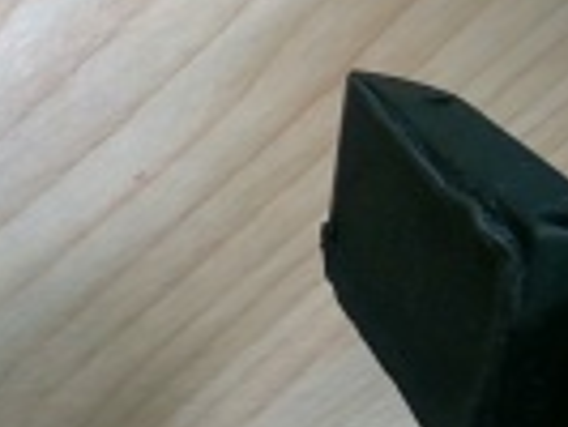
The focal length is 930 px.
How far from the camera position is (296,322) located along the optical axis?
0.450 feet

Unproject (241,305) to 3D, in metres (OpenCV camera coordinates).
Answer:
(-0.007, 0.013, 0.135)

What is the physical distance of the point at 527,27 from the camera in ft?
0.57

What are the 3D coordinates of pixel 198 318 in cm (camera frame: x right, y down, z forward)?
(-1.2, 1.5, 13.2)

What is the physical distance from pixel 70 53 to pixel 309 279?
0.164ft

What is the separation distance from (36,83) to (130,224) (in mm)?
26

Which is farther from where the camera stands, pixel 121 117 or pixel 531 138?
pixel 531 138

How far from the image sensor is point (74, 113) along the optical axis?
13.7 centimetres

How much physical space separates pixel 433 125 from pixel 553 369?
0.083 feet

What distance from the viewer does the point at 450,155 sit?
9.0cm

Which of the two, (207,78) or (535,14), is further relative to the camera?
(535,14)

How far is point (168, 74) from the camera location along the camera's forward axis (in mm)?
146

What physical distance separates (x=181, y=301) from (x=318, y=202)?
28 millimetres

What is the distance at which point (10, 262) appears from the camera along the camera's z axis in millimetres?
125

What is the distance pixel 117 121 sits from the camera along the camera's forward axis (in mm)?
139

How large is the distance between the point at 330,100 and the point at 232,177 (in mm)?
23

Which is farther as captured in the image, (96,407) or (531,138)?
(531,138)

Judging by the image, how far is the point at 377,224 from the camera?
0.324 ft

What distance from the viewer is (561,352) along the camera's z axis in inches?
3.27

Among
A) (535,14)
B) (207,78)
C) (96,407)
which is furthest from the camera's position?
(535,14)

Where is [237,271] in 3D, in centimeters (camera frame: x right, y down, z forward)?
(-0.7, 0.8, 13.7)

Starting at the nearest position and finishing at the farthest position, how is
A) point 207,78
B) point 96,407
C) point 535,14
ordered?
point 96,407 < point 207,78 < point 535,14

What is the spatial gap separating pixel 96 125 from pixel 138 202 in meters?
0.01
